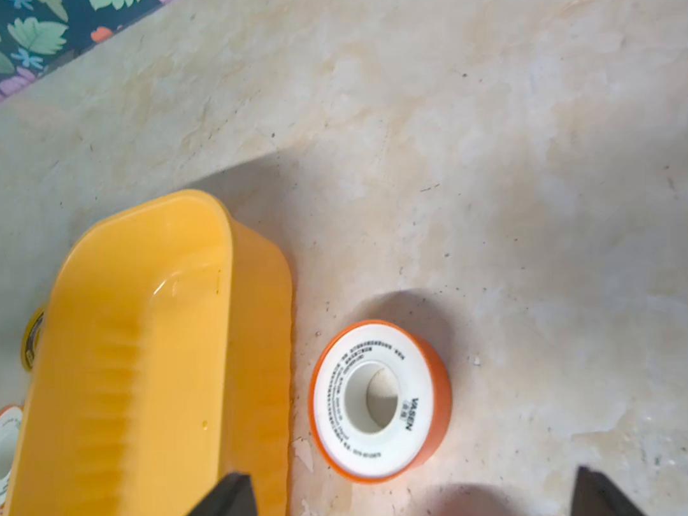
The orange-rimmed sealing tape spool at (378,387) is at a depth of 23.6 cm.
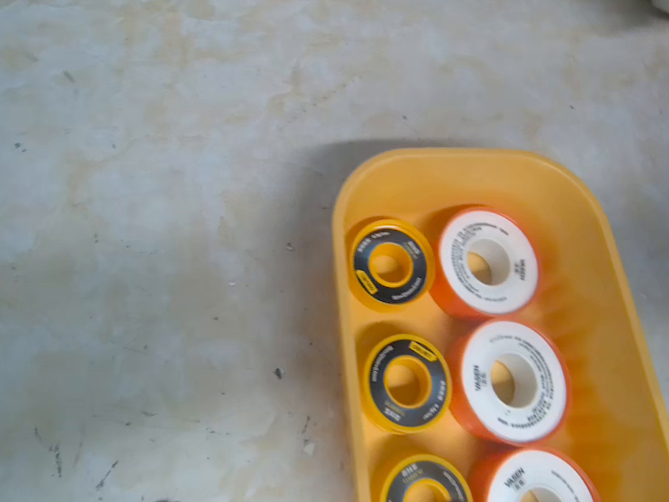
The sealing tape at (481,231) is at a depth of 25.9 cm.
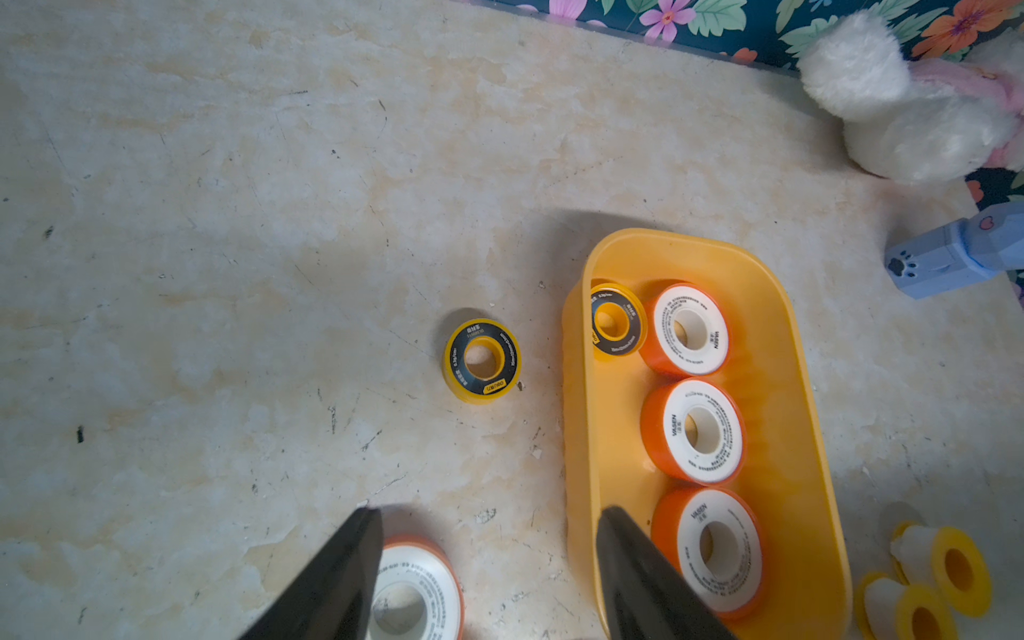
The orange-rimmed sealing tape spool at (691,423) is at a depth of 26.8 cm.
